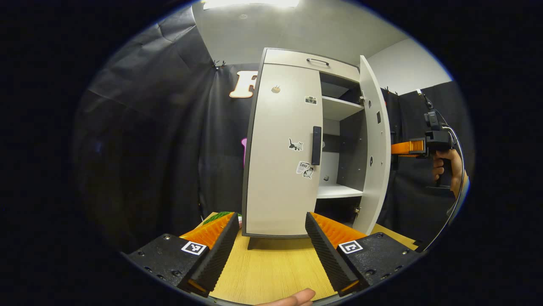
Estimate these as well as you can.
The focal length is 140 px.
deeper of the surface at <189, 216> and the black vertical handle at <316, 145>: the surface at <189, 216>
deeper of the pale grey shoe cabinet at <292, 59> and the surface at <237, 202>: the surface at <237, 202>
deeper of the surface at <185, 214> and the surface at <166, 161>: the surface at <185, 214>
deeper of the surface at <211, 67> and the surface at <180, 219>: the surface at <211, 67>
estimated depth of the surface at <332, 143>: 0.756 m
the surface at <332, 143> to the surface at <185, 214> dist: 1.035 m
